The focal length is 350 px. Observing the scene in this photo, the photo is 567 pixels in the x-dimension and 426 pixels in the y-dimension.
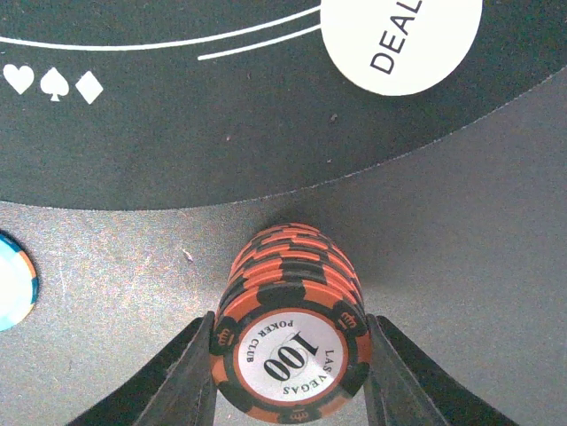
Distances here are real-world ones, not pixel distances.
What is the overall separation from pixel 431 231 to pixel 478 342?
0.052 metres

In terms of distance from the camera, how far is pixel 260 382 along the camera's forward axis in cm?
6.8

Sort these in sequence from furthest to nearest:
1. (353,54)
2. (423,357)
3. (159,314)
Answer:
(159,314)
(353,54)
(423,357)

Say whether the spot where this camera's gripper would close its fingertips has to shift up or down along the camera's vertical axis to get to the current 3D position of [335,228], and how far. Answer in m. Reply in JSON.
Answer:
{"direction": "up", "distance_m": 0.028}

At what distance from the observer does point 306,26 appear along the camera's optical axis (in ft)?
0.342

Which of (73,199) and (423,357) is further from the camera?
(73,199)

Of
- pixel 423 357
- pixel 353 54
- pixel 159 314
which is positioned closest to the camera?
pixel 423 357

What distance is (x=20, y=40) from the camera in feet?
0.340

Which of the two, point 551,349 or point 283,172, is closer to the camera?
point 283,172

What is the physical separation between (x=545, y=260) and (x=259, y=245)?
0.108 metres

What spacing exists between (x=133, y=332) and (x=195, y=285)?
3.1 centimetres

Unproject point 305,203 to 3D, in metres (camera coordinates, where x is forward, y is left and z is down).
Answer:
(0.120, -0.009, -0.004)

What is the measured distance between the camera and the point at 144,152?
112 mm

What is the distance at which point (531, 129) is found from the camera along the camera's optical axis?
0.115m

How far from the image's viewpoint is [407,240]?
124mm

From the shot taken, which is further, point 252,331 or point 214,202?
point 214,202

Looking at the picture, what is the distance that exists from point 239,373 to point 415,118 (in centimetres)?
9.3

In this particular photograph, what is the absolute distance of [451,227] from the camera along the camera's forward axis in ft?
0.404

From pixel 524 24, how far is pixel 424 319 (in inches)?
4.10

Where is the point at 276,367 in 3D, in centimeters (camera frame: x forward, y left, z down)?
(8.3, 0.1, 3.7)

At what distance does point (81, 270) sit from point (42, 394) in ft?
0.189

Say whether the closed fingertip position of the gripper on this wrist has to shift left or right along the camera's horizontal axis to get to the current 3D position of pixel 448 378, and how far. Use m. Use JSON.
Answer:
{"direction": "right", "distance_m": 0.027}

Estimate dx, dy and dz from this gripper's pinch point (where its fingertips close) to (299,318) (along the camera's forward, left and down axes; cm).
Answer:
(-1.6, -0.2, -0.9)

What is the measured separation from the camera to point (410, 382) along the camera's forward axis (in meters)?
0.062

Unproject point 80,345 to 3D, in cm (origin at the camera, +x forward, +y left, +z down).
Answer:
(13.1, 7.7, 5.0)

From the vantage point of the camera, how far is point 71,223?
0.120 meters

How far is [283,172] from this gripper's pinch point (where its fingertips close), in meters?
0.051
